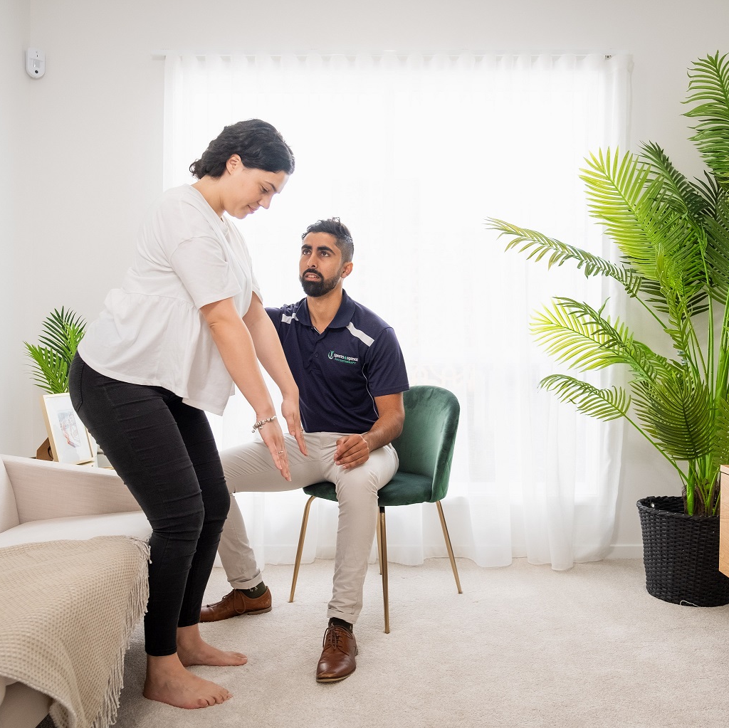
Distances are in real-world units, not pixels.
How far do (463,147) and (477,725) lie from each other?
2.33 meters

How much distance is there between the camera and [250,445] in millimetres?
2469

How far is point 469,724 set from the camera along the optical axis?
1.68 metres

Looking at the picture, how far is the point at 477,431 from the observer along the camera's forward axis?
3.06 meters

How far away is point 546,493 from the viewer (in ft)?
9.87

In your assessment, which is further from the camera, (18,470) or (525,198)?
(525,198)

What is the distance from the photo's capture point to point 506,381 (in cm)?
306

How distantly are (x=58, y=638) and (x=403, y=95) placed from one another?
8.53ft

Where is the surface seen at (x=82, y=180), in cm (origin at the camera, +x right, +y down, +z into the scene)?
(-130, -85, 312)

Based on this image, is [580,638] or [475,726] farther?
[580,638]

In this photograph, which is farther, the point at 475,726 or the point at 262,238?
the point at 262,238

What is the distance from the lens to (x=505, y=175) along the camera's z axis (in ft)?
9.96

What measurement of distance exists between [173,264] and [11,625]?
2.64 ft

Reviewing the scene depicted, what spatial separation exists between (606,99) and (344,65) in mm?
1182

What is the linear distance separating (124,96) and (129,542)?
2.28 meters

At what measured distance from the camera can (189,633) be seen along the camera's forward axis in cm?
191

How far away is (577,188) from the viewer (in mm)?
3029

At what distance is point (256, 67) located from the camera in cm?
302

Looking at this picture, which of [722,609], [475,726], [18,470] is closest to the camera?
[475,726]

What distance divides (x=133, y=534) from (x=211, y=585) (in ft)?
3.40

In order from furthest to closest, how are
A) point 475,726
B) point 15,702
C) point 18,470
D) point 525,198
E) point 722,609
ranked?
point 525,198
point 722,609
point 18,470
point 475,726
point 15,702

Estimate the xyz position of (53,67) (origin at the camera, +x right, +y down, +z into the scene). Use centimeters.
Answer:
(-143, -136, 312)

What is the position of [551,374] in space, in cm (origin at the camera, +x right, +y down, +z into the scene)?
(81, 5, 293)
